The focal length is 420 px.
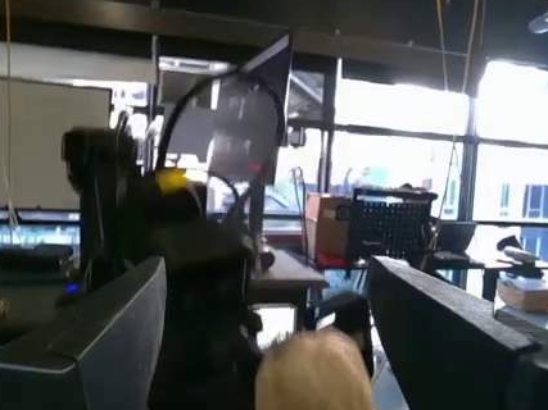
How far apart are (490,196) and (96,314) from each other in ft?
16.307

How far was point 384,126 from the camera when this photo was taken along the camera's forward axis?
4057mm

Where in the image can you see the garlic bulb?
[315, 381]

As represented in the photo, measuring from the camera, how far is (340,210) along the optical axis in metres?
2.298

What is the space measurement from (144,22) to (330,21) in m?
1.611

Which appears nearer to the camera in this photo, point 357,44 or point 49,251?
point 49,251

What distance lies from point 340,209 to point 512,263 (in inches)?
54.09

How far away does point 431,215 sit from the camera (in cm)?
243.2

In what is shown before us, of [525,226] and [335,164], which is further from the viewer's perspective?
[525,226]

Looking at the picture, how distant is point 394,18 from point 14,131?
3348mm

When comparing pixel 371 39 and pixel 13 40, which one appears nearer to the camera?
pixel 13 40

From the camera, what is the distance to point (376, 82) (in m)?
4.005

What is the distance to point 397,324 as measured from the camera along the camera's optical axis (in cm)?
9.2

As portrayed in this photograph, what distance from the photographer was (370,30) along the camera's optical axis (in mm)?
3846

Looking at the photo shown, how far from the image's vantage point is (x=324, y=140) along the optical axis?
3.847 metres

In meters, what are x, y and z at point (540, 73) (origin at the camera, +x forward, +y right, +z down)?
(4.650, 2.803, -1.393)

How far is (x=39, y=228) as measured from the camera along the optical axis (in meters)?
2.735

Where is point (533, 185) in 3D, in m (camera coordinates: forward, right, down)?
(4.683, 2.739, -0.213)
